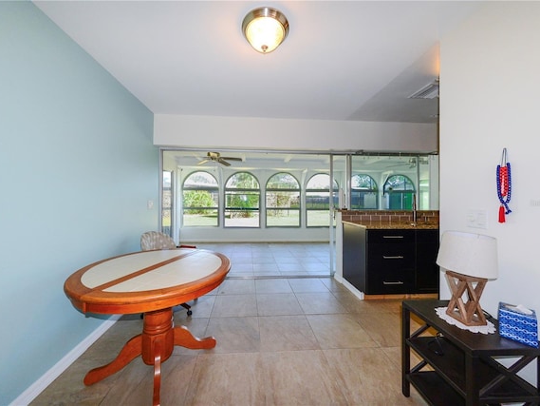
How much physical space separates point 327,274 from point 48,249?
11.8ft

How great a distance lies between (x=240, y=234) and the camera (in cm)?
688

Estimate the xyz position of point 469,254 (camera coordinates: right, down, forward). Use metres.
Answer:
(0.98, 0.25, 1.12)

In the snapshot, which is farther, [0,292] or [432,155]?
[432,155]

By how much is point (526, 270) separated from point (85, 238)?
117 inches

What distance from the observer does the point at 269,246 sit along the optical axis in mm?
6233

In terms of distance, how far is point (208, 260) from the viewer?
5.85ft

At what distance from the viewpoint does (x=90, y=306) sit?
1.09m

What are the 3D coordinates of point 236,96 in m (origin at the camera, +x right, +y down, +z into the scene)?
(-0.41, -1.29, 2.60)

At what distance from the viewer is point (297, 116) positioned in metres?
3.27

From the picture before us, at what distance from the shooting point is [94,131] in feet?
6.12

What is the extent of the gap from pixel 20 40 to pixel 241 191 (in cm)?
580

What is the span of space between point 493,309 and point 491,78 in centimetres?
137

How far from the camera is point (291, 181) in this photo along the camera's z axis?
7.16m

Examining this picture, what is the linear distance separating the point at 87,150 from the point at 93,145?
9cm

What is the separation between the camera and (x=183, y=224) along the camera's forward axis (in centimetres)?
671

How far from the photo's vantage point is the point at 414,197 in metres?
3.57

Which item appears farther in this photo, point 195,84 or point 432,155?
point 432,155

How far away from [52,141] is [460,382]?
9.20 feet

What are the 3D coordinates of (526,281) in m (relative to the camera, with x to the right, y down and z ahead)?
(1.33, 0.41, 1.20)

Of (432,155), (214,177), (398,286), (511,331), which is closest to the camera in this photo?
(511,331)

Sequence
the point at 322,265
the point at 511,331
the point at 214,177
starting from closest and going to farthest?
the point at 511,331
the point at 322,265
the point at 214,177

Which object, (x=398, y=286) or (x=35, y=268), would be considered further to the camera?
(x=398, y=286)
